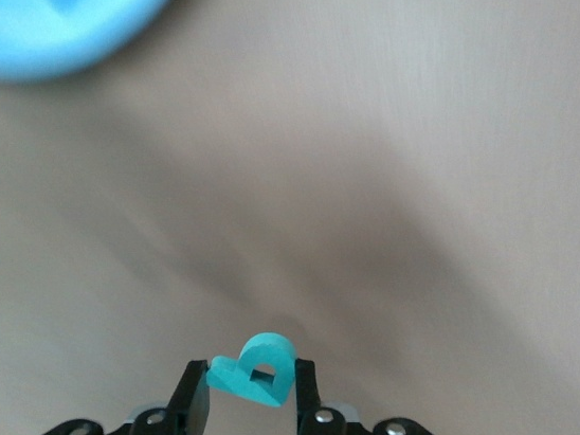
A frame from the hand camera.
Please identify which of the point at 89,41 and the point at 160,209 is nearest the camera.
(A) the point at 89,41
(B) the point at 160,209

(A) the point at 89,41

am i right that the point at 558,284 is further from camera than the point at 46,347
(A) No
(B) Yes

(A) No

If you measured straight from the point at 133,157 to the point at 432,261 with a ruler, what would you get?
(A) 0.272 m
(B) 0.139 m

(B) 0.139 m

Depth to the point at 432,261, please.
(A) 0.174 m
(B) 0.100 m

(A) 0.174 m

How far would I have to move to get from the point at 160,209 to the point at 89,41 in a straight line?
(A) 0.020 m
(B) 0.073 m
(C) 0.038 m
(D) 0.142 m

(B) 0.073 m

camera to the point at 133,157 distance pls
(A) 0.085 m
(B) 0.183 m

(B) 0.183 m

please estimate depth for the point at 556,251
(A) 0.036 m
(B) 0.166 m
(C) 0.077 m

(B) 0.166 m

